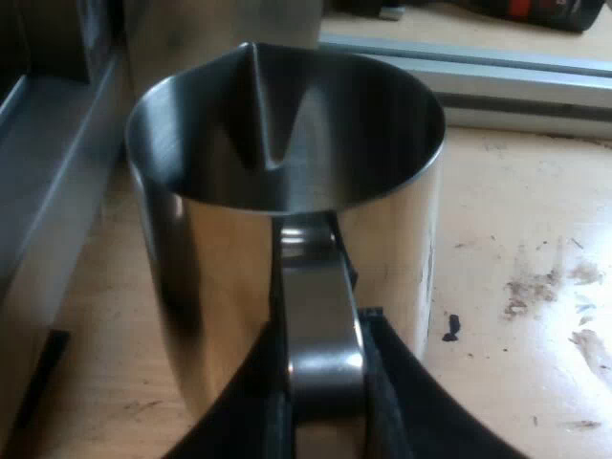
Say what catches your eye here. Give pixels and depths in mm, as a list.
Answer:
- wooden table (516, 210): 270 mm
- steel mug (287, 229): 116 mm
- espresso machine (57, 191): 177 mm

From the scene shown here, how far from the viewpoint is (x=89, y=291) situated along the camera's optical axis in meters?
0.212

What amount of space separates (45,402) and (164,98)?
0.100 meters

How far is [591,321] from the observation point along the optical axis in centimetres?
22.6

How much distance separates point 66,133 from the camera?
192 millimetres

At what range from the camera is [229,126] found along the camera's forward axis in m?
0.181

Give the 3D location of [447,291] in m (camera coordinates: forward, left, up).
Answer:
(0.230, -0.052, -0.020)

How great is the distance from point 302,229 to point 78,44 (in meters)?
0.135

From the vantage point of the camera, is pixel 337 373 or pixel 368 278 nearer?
pixel 337 373

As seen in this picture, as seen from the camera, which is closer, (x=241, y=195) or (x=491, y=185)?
(x=241, y=195)

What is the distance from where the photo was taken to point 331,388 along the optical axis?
0.085m

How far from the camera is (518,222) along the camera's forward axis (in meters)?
0.264

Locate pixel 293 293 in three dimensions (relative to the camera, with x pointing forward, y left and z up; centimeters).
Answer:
(9.8, 0.4, -0.9)

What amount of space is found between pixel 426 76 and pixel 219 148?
14.9cm

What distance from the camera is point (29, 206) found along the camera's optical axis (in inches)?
6.57

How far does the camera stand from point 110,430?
176 mm

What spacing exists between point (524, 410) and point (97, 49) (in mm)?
197

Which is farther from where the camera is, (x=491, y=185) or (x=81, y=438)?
(x=491, y=185)
